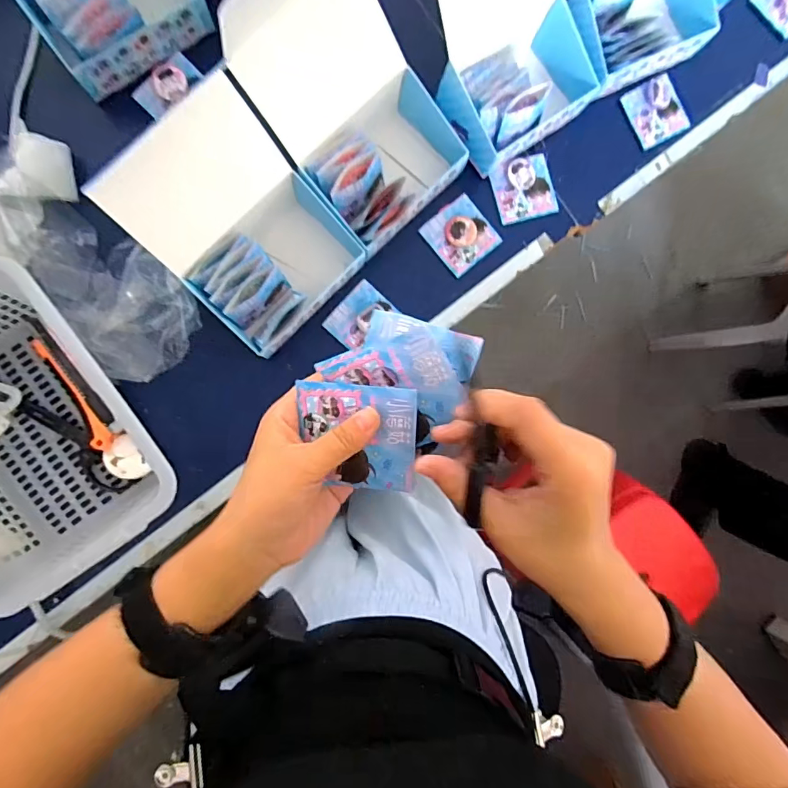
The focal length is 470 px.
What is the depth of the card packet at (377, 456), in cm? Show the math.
Opposite edges: (299, 435), (416, 435)
Real size ~ 6.8 cm
Size in pixels = 416 - 299 = 117 px
Distance from the camera = focal length * real size / size in pixels = 470 * 6.8 / 117 = 27.3 cm
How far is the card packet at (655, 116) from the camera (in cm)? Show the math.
Opposite edges: (641, 84), (669, 140)
Real size ~ 7.5 cm
Size in pixels = sqrt((669 - 641)**2 + (140 - 84)**2) = 63 px
Distance from the camera = focal length * real size / size in pixels = 470 * 7.5 / 63 = 56.0 cm
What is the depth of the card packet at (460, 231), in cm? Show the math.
Opposite edges: (440, 209), (481, 259)
Real size ~ 7.2 cm
Size in pixels = sqrt((481 - 440)**2 + (259 - 209)**2) = 65 px
Distance from the camera = focal length * real size / size in pixels = 470 * 7.2 / 65 = 52.1 cm
